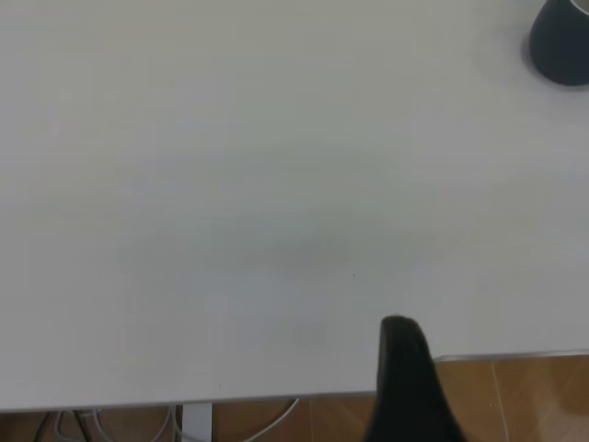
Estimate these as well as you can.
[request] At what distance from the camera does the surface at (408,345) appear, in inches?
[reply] 4.3 in.
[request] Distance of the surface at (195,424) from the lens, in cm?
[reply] 113.5 cm.
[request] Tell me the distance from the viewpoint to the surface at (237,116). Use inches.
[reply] 20.6 in.
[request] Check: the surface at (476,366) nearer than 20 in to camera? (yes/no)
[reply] No.
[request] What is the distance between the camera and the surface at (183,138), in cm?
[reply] 51.2 cm.
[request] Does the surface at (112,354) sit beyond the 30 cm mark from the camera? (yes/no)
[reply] Yes.
